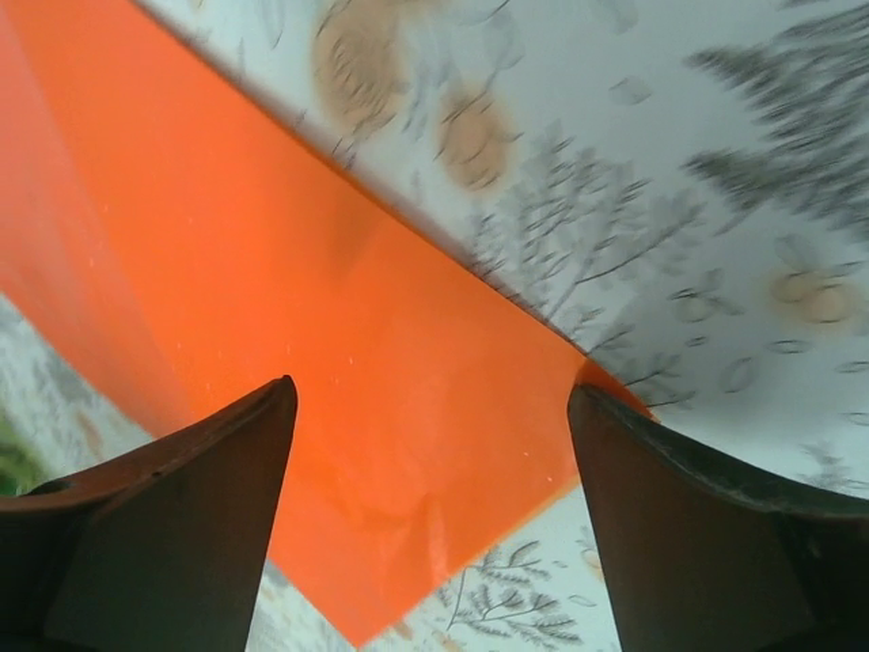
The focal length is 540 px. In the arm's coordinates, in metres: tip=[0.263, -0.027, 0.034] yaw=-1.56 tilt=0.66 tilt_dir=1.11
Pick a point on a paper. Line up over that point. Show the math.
Paper: pixel (272, 340)
Where the gripper would land: (473, 353)
Gap right in the image ≈ -0.096 m
Gap up in the image ≈ -0.032 m, ignoring height (the point only appears above the landing spot because of the viewpoint)
Image right, in the arm's axes = (cos(yaw), sin(yaw)) = (cos(-1.56), sin(-1.56)) = (0.011, -1.000)
Image up, in the arm's axes = (-sin(yaw), cos(yaw)) = (1.000, 0.011)
Move = gap right × image right + gap up × image up = -0.096 × (0.011, -1.000) + (-0.032) × (1.000, 0.011) = (-0.033, 0.096) m
Goal = tip + move = (0.263, -0.027) + (-0.033, 0.096) = (0.230, 0.069) m
Distance to move = √((-0.033)² + 0.096²) = 0.102 m
Lined up already (within 0.02 m)? 0.102 ≥ 0.02, so no
